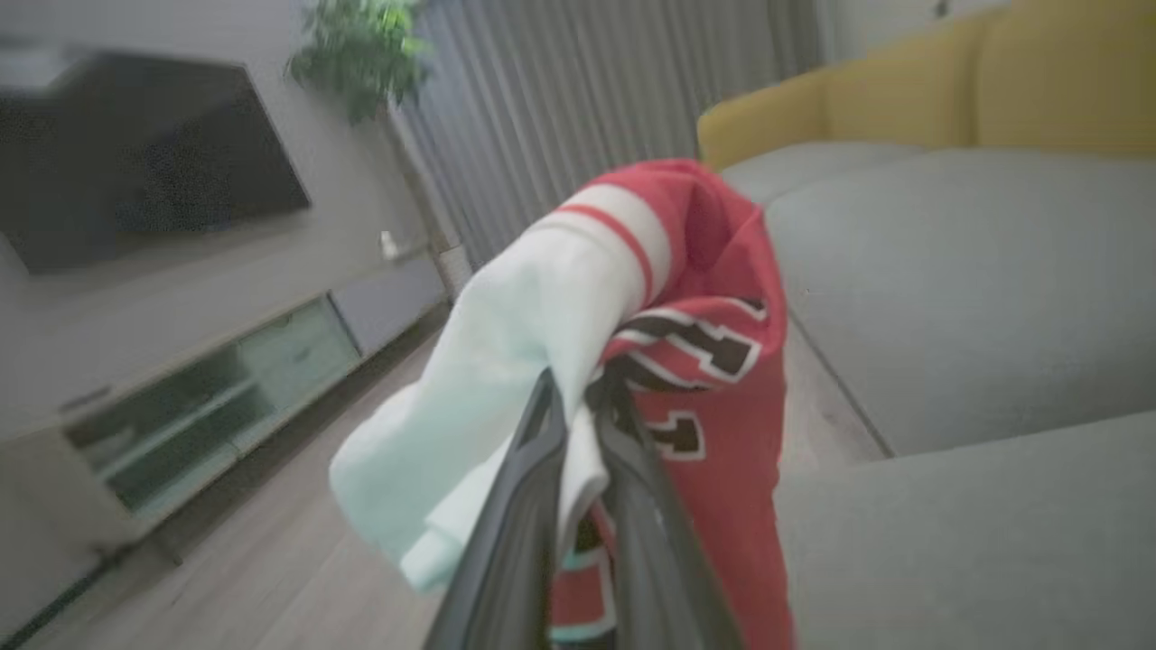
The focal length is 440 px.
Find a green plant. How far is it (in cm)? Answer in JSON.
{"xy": [358, 61], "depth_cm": 247.4}
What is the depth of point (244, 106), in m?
1.974
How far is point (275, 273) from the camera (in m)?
2.043
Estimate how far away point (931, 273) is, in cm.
58.3
